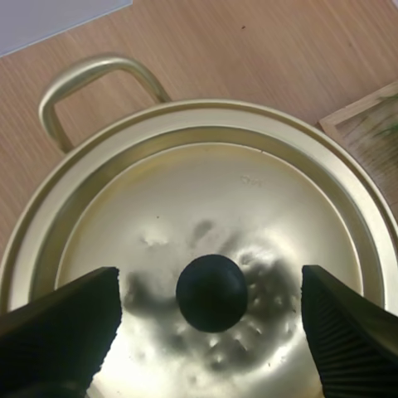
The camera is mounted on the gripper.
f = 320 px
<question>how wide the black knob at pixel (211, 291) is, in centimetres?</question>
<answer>2.8 cm.</answer>
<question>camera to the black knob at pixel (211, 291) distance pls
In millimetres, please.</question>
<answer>124 mm.</answer>
